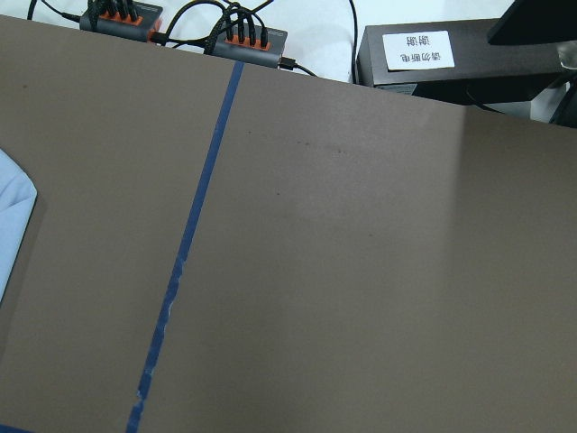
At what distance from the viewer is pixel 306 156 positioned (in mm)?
429

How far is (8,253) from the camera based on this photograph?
0.403 m

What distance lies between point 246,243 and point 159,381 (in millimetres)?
147

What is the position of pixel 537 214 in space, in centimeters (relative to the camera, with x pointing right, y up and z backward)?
(24.9, 0.1, -41.8)

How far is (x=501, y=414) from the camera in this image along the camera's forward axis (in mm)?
373

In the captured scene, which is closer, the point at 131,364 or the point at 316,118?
the point at 131,364

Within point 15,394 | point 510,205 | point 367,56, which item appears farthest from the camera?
point 367,56

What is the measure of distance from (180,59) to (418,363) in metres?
0.393

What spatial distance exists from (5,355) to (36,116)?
239 mm

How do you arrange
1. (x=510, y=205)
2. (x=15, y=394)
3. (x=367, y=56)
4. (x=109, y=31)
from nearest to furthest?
(x=15, y=394) < (x=510, y=205) < (x=367, y=56) < (x=109, y=31)

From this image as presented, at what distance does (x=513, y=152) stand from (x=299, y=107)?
0.745 ft

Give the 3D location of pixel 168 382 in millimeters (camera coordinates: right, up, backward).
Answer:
(-110, -151, -376)

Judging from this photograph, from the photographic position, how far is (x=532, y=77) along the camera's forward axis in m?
0.500

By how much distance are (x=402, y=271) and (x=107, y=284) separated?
28.3 cm

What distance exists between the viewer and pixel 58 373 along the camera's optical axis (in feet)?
1.238

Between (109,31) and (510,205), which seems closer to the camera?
(510,205)

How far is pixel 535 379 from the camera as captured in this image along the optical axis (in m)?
0.381

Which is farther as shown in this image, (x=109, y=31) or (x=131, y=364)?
(x=109, y=31)

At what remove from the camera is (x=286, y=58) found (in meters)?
0.554

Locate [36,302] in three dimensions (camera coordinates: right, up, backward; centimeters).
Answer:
(-23.9, -8.3, -39.2)

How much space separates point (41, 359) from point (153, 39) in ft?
1.325

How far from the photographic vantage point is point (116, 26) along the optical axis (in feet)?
1.784

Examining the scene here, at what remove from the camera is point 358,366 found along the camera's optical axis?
0.382 meters
